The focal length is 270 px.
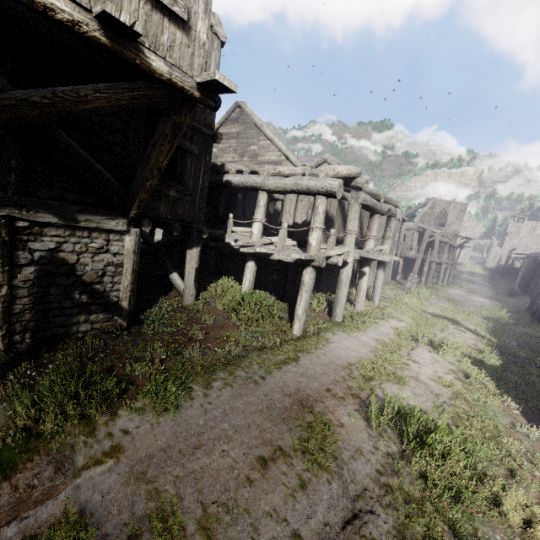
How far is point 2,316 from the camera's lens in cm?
511

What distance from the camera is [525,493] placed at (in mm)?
4418

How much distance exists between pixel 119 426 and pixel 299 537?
2.90m

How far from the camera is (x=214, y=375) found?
5734 millimetres

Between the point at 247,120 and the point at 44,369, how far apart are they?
12.5 metres

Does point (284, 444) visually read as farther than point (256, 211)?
No

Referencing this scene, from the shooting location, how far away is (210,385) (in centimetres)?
537

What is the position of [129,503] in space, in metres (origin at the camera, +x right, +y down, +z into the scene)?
(-1.62, 2.70, 3.12)

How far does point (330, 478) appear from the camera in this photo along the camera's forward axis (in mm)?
3842

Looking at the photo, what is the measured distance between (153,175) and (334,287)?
36.7 ft

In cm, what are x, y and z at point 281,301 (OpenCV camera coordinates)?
(48, 134, 1141)

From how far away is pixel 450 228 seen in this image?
42.8 meters

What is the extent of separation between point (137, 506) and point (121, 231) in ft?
17.7

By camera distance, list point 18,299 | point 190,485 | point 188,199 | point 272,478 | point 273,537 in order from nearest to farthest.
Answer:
point 273,537
point 190,485
point 272,478
point 18,299
point 188,199

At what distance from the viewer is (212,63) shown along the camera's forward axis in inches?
294

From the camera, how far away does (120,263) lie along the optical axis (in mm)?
6656

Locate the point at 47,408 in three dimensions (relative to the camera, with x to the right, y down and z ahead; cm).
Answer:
(-339, 212, 412)

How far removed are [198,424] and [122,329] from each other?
3933 mm

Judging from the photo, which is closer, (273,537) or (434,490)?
(273,537)

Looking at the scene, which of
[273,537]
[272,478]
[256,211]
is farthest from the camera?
[256,211]

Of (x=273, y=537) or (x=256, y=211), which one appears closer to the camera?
(x=273, y=537)

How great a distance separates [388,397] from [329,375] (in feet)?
4.30

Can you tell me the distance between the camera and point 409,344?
9.16m
